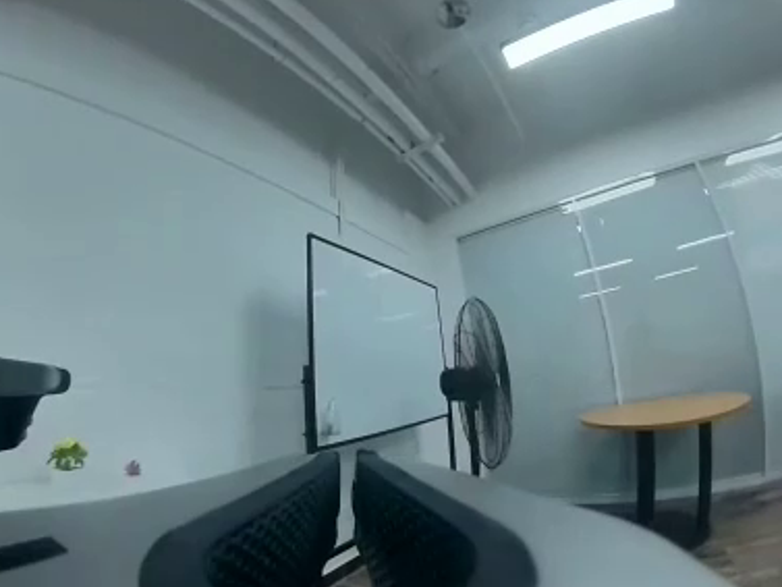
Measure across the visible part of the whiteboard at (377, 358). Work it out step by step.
Real span ≈ 88.9 cm
Edges: (377, 262), (377, 434)
Span in the image = 434 - 262 = 172 px
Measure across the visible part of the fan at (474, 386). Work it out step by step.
Real span ≈ 31.2 cm
Edges: (442, 389), (509, 383)
Span in the image = √((509 - 442)² + (389 - 383)²) = 67 px
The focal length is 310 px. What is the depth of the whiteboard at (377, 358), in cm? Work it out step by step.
Distance = focal length × real span / span in the image = 310 × 88.9 / 172 = 160.2 cm
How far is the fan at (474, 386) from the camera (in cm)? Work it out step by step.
Distance = focal length × real span / span in the image = 310 × 31.2 / 67 = 144.4 cm
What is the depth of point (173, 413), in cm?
99.4
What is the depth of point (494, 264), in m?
2.679
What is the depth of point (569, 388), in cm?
207.9
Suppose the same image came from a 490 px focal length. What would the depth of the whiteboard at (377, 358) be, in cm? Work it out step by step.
Distance = focal length × real span / span in the image = 490 × 88.9 / 172 = 253.3 cm
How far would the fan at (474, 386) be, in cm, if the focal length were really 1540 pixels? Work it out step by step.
Distance = focal length × real span / span in the image = 1540 × 31.2 / 67 = 717.1 cm
